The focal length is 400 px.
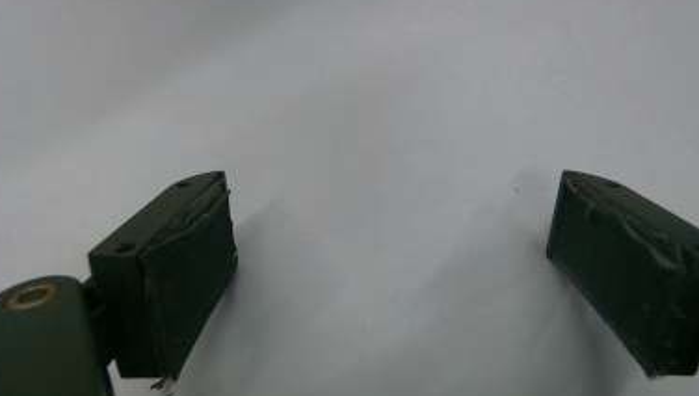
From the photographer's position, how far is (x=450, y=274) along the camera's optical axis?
10.0cm

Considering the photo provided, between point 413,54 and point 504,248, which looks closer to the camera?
point 504,248

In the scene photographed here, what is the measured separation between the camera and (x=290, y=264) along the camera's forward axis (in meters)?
0.103

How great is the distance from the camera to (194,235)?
0.074m

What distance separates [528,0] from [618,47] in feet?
0.113

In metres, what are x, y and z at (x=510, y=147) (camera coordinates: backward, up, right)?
(-0.115, 0.015, 0.047)

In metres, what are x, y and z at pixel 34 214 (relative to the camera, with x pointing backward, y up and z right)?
(-0.113, -0.005, -0.086)

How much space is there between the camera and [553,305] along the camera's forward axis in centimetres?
9.5

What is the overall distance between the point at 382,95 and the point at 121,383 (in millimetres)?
101

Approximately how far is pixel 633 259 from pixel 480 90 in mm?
74

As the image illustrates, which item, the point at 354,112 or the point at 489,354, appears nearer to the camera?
the point at 489,354

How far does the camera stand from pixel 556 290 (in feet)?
0.315

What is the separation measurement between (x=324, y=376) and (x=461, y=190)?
59 mm

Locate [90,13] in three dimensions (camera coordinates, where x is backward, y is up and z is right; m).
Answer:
(-0.148, 0.066, -0.093)

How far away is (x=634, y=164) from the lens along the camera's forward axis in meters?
0.110

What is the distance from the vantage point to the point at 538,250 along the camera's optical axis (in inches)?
3.98

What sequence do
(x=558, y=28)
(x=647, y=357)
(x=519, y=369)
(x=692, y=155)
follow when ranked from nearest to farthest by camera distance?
(x=647, y=357) < (x=519, y=369) < (x=692, y=155) < (x=558, y=28)

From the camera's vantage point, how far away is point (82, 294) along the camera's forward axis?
0.063 m

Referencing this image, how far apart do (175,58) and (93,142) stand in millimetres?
38

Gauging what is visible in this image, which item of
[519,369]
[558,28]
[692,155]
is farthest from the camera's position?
[558,28]

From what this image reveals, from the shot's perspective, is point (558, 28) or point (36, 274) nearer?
point (36, 274)

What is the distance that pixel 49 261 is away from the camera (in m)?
0.107
